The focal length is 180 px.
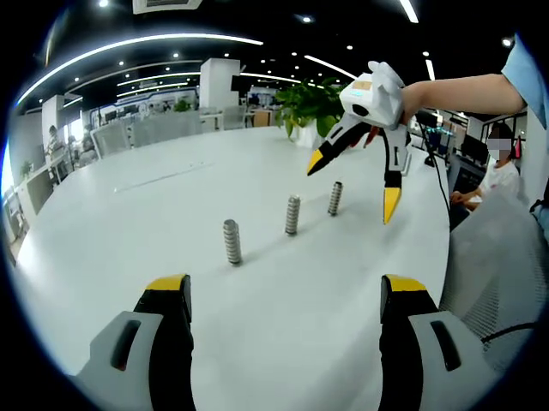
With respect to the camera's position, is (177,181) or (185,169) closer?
(177,181)

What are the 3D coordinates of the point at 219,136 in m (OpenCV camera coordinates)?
(-0.334, -0.337, 0.882)

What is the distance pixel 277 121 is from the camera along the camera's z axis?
763 mm

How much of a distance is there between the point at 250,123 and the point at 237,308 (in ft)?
14.50

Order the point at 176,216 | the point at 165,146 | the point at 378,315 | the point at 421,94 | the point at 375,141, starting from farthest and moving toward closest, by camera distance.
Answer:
the point at 375,141
the point at 165,146
the point at 176,216
the point at 421,94
the point at 378,315

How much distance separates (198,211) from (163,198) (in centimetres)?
10.5

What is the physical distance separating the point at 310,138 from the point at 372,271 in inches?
23.52

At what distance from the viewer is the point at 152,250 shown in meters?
0.19

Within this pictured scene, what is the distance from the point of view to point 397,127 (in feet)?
0.63

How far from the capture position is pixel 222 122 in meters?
2.93

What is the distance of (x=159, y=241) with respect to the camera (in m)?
0.21

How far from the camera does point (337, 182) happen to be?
273 mm

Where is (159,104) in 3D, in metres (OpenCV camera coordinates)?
(-3.698, -2.893, 3.961)

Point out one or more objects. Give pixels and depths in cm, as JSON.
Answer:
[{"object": "metal spring", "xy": [232, 241], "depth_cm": 17.5}]

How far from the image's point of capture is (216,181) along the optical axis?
0.39 meters

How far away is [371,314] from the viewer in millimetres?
139

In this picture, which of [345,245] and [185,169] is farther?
[185,169]
